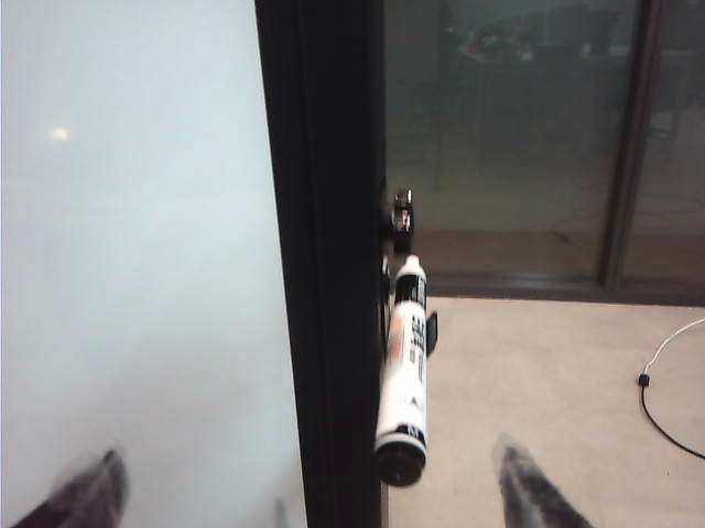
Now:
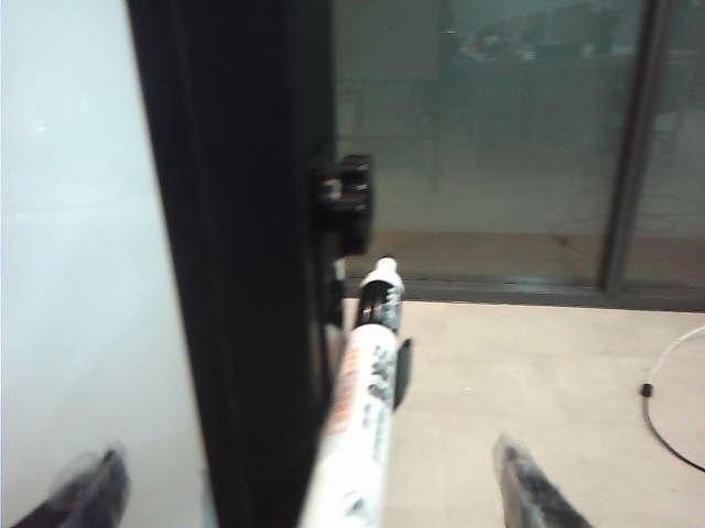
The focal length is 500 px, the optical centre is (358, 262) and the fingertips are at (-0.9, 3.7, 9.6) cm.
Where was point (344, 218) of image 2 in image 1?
[397, 235]
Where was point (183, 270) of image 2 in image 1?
[294, 267]
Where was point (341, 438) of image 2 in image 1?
[398, 368]
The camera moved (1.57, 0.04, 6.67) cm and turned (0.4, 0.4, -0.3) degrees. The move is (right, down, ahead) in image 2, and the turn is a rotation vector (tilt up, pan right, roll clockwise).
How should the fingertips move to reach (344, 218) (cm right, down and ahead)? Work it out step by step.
Same point in image 1: (397, 235)
Lens distortion: small
Corrected for the turn = (397, 235) rotated by (-0.4, -0.4, 0.3) degrees = (394, 239)
Shift in x = 394 - 344 = 50 px
Pixels from centre = 394 - 358 = 36 px
Depth = (focal length · move right - pixels from centre · move ahead) / shift = (500 · 1.57 - 36 · 6.67) / 50 = (785 - 240.12) / 50 = 544.88 / 50 = 10.9 cm
Right of the camera = (x - centre x) · depth / focal length = (344 - 358) · 10.9 / 500 = -0.3 cm
Down from the camera = (y - centre y) · depth / focal length = (218 - 262) · 10.9 / 500 = -1.0 cm
From the fingertips = (right, down, depth) - fingertips = (-0.3, -1.0, 10.9) - (-0.9, 3.7, 9.6) = (0.6, -4.7, 1.3) cm
If I closed now, would that point be between the fingertips? no
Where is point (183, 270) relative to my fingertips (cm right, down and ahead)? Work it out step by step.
Same point in image 1: (294, 267)
Lens distortion: small
Corrected for the turn = (294, 267) rotated by (-0.4, -0.4, 0.3) degrees = (290, 270)
Shift in x = 290 - 183 = 107 px
Pixels from centre = 290 - 358 = -68 px
Depth = (focal length · move right - pixels from centre · move ahead) / shift = (500 · 1.57 - (-68) · 6.67) / 107 = (785 - (-453.56)) / 107 = 1238.56 / 107 = 11.6 cm
Right of the camera = (x - centre x) · depth / focal length = (183 - 358) · 11.6 / 500 = -4.1 cm
Down from the camera = (y - centre y) · depth / focal length = (270 - 262) · 11.6 / 500 = 0.2 cm
From the fingertips = (right, down, depth) - fingertips = (-4.1, 0.2, 11.6) - (-0.9, 3.7, 9.6) = (-3.2, -3.5, 2.0) cm
If I closed now, would that point be between the fingertips? no
